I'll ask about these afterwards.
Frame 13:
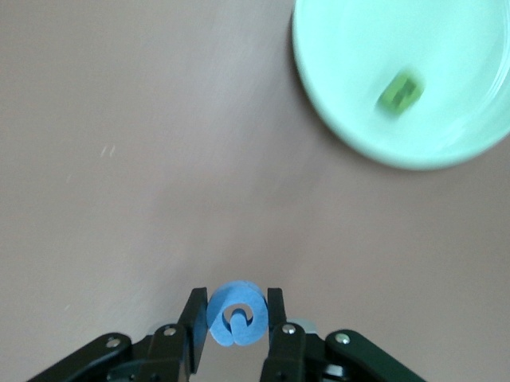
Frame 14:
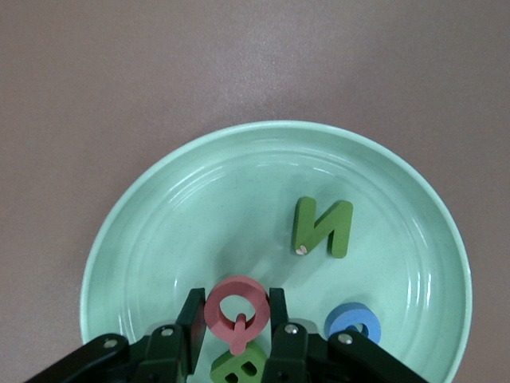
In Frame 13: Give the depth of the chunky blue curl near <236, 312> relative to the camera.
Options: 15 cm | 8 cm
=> 15 cm
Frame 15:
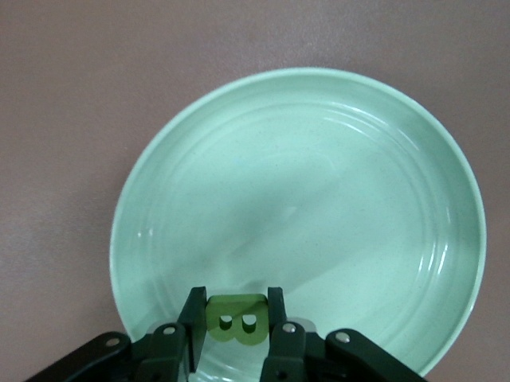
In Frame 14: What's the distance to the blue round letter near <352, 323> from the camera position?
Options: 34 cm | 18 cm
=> 18 cm
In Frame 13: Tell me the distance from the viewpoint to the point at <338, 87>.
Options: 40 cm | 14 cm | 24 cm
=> 24 cm
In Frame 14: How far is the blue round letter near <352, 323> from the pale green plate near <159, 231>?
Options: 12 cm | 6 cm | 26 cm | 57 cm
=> 12 cm
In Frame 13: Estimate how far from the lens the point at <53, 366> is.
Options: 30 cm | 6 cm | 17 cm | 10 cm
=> 10 cm
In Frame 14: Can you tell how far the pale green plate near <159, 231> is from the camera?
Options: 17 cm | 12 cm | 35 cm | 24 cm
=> 17 cm
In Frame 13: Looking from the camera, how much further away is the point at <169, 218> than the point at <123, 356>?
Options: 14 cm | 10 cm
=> 14 cm
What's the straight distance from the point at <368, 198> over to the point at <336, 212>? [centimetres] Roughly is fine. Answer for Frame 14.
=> 2 cm
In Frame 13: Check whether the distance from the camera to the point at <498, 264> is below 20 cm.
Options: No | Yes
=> No
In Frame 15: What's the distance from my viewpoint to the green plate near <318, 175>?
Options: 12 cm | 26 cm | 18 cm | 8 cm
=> 18 cm
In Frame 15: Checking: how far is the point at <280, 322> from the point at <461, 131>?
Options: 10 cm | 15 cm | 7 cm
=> 15 cm
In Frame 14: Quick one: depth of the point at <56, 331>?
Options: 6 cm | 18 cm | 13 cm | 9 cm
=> 18 cm
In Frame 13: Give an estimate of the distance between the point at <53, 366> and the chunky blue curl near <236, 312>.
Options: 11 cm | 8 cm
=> 8 cm
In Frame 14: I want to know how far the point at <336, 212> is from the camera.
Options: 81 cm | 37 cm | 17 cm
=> 17 cm
